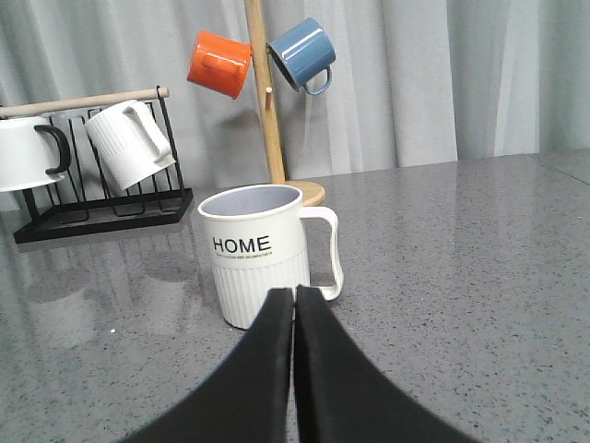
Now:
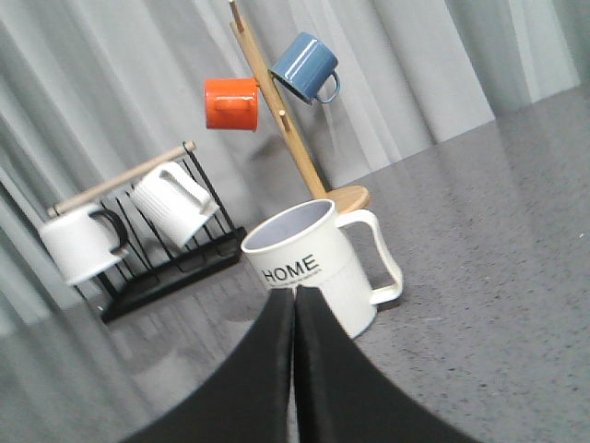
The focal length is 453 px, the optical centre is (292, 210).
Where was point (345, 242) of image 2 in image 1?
[301, 233]
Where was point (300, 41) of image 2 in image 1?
[306, 27]
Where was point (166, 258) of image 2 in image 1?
[101, 196]
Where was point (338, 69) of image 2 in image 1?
[333, 66]
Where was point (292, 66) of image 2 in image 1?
[291, 48]
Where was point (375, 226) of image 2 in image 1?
[334, 227]
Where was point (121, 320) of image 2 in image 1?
[34, 244]
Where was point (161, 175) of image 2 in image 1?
[126, 112]
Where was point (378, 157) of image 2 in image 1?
[342, 162]
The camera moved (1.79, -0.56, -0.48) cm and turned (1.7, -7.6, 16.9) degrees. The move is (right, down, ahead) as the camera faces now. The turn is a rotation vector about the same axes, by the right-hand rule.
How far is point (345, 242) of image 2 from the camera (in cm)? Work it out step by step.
Match in image 1: (301, 233)
Lens distortion: small
Corrected for the turn = (301, 233) rotated by (-1.7, 7.6, -16.9) degrees = (369, 234)
Shift in x = 369 - 345 = 24 px
Pixels from centre = 369 - 292 = 77 px
Depth = (focal length * move right - pixels from centre * move ahead) / shift = (453 * 1.79 - 77 * (-0.48)) / 24 = (810.87 - (-36.96)) / 24 = 847.83 / 24 = 35.3 cm
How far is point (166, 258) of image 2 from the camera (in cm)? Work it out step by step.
Match in image 1: (101, 196)
Lens distortion: small
Corrected for the turn = (101, 196) rotated by (-1.7, 7.6, -16.9) degrees = (173, 255)
Shift in x = 173 - 166 = 7 px, too small to triangulate
Estimated depth: about 79.3 cm
